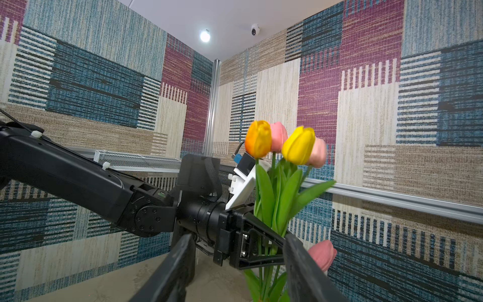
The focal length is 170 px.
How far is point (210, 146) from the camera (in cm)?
95.9
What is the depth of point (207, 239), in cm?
26.0
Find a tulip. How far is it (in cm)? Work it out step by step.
Position in the image: (299, 144)
Edges: (292, 162), (304, 128)
Size in pixels = √((304 - 292)² + (162 - 128)²) = 36 px
Actual size ≈ 4.5 cm
Distance from the camera = focal length · actual size / size in pixels = 170 · 4.5 / 36 = 21.2 cm
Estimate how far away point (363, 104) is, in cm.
49.6
